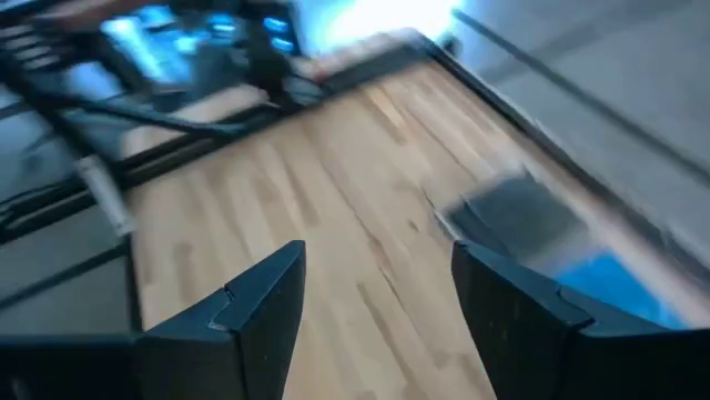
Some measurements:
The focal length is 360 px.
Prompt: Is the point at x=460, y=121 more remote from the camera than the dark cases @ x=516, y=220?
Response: Yes

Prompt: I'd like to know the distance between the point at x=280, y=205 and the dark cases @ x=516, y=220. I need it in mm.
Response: 402

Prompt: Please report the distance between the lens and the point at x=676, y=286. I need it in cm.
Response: 47.7

